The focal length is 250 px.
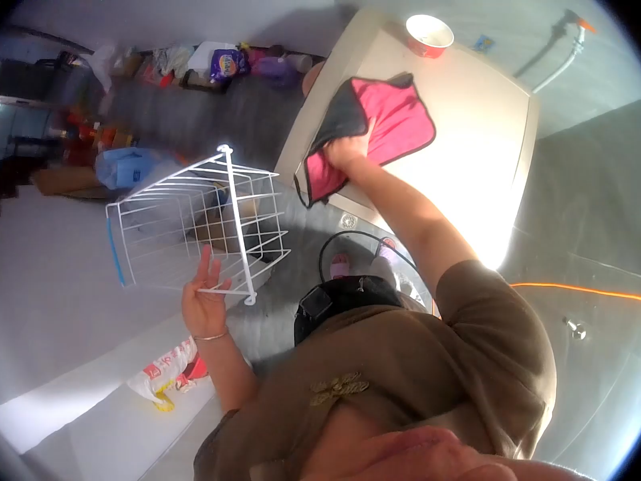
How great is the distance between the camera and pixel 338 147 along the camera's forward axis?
1.614ft

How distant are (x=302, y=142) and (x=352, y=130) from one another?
12.3 centimetres

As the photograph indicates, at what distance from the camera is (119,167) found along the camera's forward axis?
3.003 ft

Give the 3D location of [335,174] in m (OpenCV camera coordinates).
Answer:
(0.034, -0.147, 0.531)

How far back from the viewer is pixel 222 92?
4.675 ft

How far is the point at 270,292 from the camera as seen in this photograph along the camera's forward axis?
1.513 m

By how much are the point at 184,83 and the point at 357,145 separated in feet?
6.069

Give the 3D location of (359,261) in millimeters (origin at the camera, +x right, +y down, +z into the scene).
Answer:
(226, 120, 1404)

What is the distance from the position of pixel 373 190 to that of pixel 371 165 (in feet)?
0.195

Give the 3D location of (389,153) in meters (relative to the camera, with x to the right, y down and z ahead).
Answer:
(0.156, -0.196, 0.516)

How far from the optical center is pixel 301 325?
46.3cm

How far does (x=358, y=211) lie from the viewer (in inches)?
21.27

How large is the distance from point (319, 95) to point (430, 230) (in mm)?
417

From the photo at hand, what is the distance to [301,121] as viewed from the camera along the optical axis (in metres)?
0.539

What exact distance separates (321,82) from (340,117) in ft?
0.400

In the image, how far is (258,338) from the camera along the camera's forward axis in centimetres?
162.7

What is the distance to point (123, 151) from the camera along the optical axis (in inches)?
38.66
